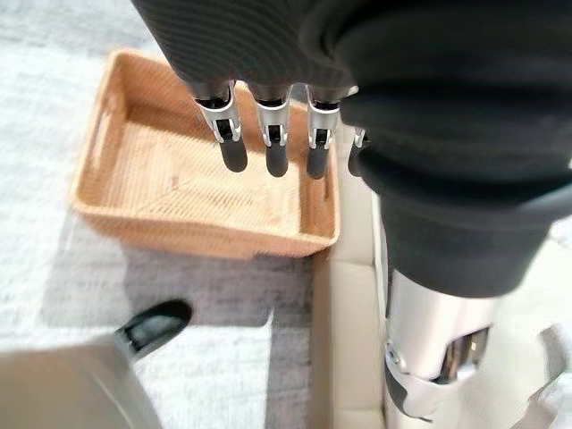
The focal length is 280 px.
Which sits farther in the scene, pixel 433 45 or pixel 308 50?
pixel 308 50

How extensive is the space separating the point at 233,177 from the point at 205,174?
0.173 feet

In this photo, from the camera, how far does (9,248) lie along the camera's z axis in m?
0.467

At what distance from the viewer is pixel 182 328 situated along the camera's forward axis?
520mm

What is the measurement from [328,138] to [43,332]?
568mm

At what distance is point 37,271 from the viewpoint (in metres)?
0.472

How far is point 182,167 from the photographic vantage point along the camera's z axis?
50.3 centimetres

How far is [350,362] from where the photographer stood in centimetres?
39.7

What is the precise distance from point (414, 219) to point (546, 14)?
0.036 meters

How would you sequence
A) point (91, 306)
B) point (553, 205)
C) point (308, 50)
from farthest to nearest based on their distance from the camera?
point (91, 306) > point (308, 50) > point (553, 205)

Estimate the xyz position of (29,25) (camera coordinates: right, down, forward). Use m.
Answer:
(-0.583, -0.457, 0.592)

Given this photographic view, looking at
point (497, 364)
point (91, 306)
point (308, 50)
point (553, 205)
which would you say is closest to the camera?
point (553, 205)

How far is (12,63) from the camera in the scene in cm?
55.6

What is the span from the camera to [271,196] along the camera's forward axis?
546 mm

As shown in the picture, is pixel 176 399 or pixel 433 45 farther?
pixel 176 399

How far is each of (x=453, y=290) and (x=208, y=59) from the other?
9.3cm

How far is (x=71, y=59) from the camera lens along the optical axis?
60.5 cm

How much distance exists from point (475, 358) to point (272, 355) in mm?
554

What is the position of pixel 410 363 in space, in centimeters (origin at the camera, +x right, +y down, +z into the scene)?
(3.4, 3.8, 7.8)

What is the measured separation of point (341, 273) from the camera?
44.7cm

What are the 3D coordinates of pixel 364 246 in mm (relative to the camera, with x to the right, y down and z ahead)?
(121, 26, 459)

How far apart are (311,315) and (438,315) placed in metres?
0.586

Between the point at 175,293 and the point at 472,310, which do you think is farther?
the point at 175,293
